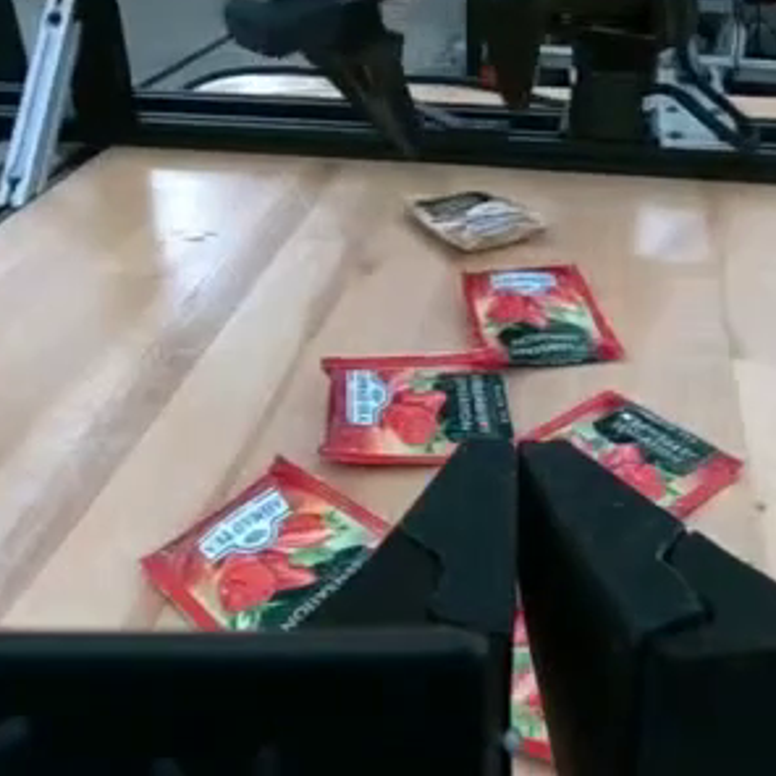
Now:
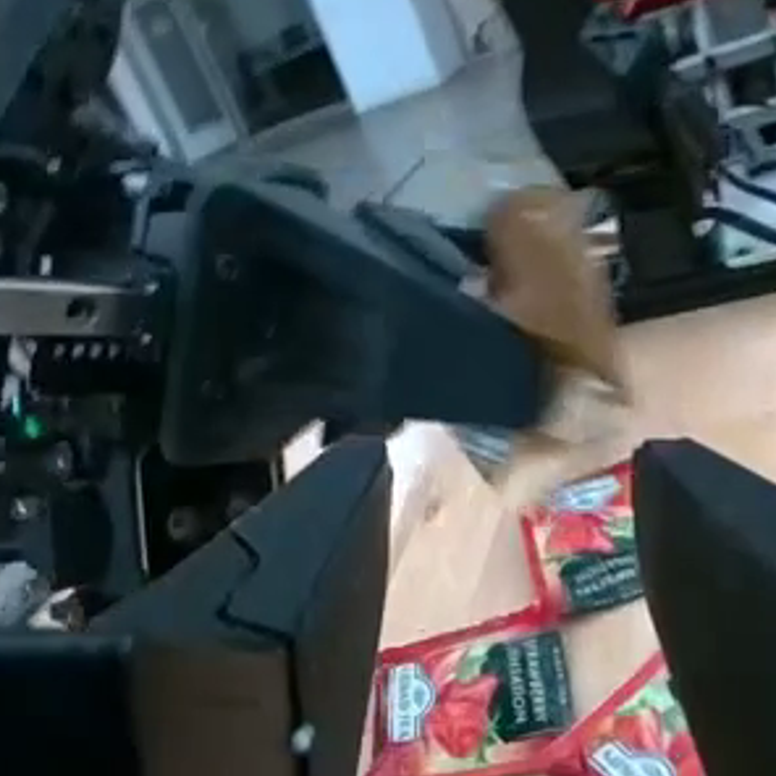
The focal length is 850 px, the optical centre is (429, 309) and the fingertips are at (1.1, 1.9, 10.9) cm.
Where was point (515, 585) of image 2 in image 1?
[458, 334]
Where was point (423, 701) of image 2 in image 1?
[379, 399]
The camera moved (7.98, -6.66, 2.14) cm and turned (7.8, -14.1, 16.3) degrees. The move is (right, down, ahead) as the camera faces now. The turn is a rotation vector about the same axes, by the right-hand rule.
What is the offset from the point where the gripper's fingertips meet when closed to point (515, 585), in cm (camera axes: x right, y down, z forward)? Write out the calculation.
In image 1: (458, 334)
Lens distortion: small
Corrected for the turn = (458, 334) rotated by (-7.8, 14.1, -16.3) degrees = (696, 413)
Disparity in x = 696 - 515 = 181 px
Pixels from centre = 696 - 429 = 267 px
Depth = (focal length * move right - pixels from centre * move ahead) / disparity = (850 * 7.98 - 267 * 2.14) / 181 = (6783 - 571.38) / 181 = 6211.62 / 181 = 34.3 cm
Right of the camera = (x - centre x) * depth / focal length = (515 - 429) * 34.3 / 850 = 3.5 cm
Down from the camera = (y - centre y) * depth / focal length = (585 - 309) * 34.3 / 850 = 11.1 cm
From the fingertips = (right, down, depth) - fingertips = (3.5, 11.1, 34.3) - (1.1, 1.9, 10.9) = (2.4, 9.2, 23.4) cm
Would closing now pinch that exact spot? no
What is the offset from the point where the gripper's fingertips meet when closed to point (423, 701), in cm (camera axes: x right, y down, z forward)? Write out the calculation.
In image 1: (379, 399)
Lens distortion: small
Corrected for the turn = (379, 399) rotated by (-7.8, 14.1, -16.3) degrees = (635, 501)
Disparity in x = 635 - 423 = 212 px
Pixels from centre = 635 - 429 = 206 px
Depth = (focal length * move right - pixels from centre * move ahead) / disparity = (850 * 7.98 - 206 * 2.14) / 212 = (6783 - 440.84) / 212 = 6342.16 / 212 = 29.9 cm
Right of the camera = (x - centre x) * depth / focal length = (423 - 429) * 29.9 / 850 = -0.2 cm
Down from the camera = (y - centre y) * depth / focal length = (701 - 309) * 29.9 / 850 = 13.8 cm
From the fingertips = (right, down, depth) - fingertips = (-0.2, 13.8, 29.9) - (1.1, 1.9, 10.9) = (-1.3, 11.9, 19.0) cm
Would closing now pinch that exact spot? no
